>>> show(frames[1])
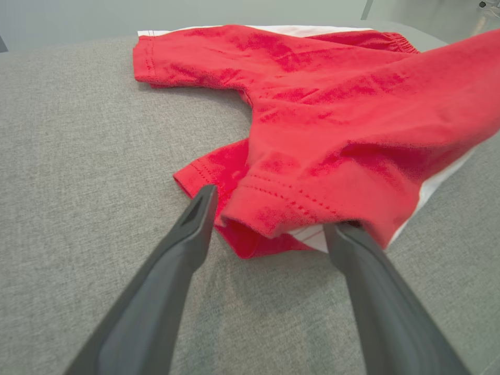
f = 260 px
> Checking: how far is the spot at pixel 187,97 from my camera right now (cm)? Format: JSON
{"value_cm": 21.0}
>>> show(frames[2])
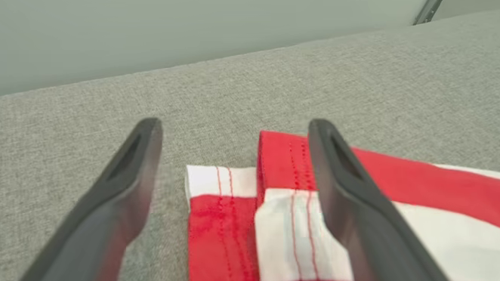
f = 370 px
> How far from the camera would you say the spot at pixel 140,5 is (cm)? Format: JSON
{"value_cm": 40.5}
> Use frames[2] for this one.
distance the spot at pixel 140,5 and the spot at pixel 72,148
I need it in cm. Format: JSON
{"value_cm": 30.9}
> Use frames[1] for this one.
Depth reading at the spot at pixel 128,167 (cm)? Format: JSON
{"value_cm": 16.0}
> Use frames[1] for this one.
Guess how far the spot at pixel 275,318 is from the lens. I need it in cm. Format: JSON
{"value_cm": 12.6}
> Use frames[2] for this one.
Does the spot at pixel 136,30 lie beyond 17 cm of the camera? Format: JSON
{"value": true}
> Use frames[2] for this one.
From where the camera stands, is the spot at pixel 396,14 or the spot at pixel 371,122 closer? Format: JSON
{"value": "spot at pixel 371,122"}
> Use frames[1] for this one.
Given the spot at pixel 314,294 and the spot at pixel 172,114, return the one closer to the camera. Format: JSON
{"value": "spot at pixel 314,294"}
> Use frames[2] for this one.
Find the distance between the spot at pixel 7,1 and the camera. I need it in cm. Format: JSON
{"value_cm": 33.2}
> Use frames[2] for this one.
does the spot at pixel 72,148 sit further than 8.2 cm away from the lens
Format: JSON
{"value": true}
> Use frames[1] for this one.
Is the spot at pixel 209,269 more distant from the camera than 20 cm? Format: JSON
{"value": false}
